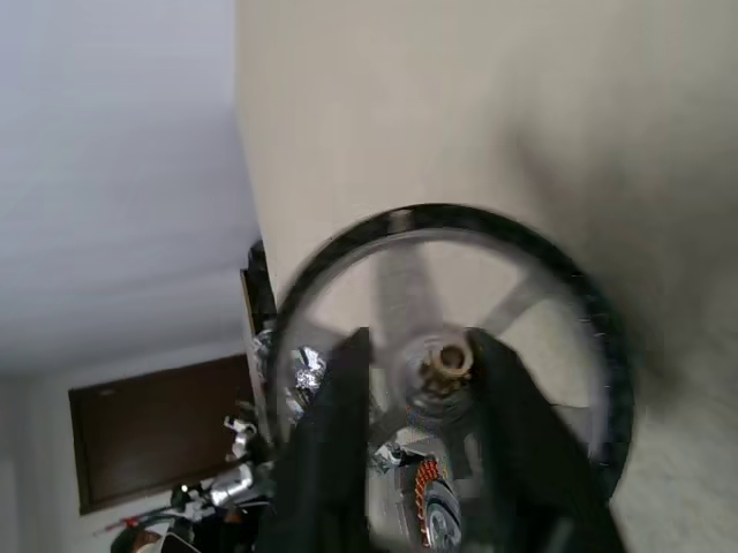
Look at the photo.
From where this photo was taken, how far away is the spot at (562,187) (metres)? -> 0.14 m.
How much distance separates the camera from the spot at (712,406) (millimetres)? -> 105 mm.
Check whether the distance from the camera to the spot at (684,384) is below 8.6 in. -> Yes.
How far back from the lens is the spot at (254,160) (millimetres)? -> 777 mm.
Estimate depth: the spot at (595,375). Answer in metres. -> 0.09 m.
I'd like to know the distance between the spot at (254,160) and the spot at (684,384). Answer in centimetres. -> 75 cm.
